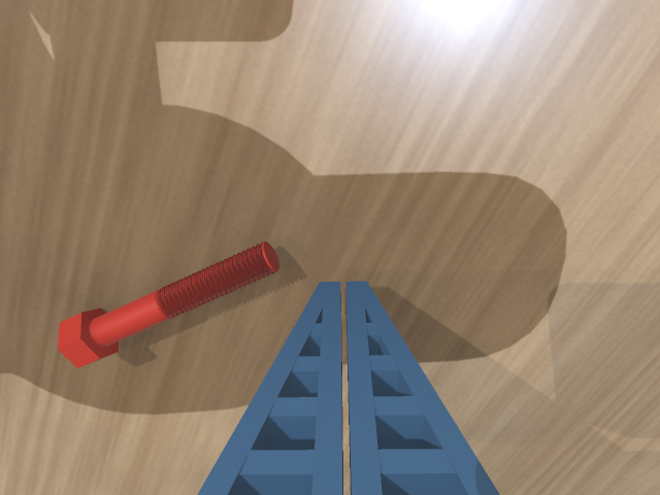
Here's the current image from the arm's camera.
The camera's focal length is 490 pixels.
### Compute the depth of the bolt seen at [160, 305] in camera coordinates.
Approx. 8.8 cm.

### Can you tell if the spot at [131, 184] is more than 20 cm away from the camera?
No.

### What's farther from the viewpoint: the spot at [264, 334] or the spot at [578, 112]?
The spot at [264, 334].

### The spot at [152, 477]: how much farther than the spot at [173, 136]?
Approx. 4.3 cm.

